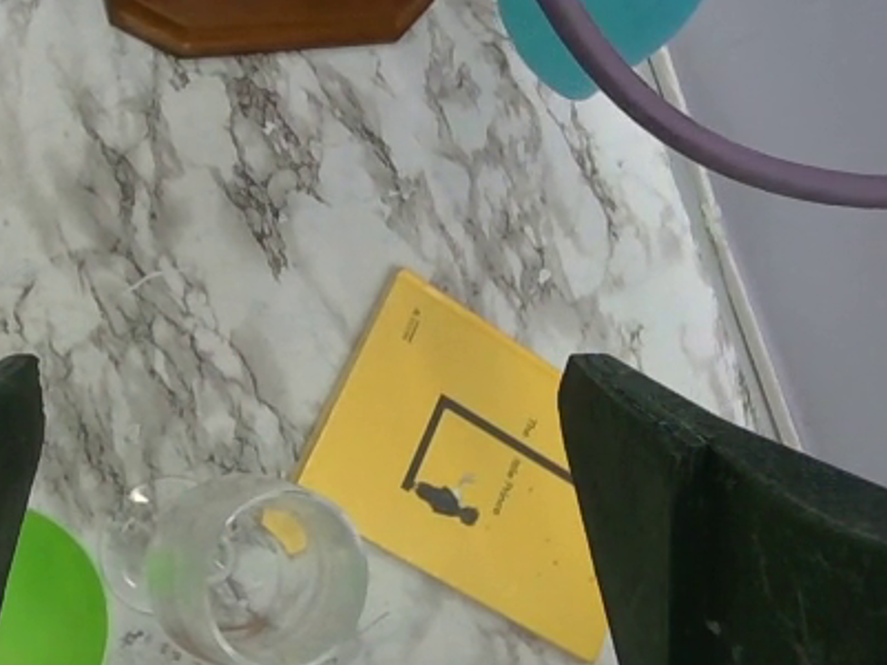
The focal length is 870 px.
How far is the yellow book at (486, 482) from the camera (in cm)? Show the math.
True size ≈ 14.5 cm
Edge pixels: (435, 575), (551, 366)
Size in pixels = √((551 − 435)² + (575 − 366)²) = 239 px
Distance from the camera = focal length × true size ÷ size in pixels = 870 × 14.5 ÷ 239 = 52.8 cm
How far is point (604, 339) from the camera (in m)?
0.584
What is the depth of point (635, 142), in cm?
63.6
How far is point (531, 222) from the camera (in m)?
0.580
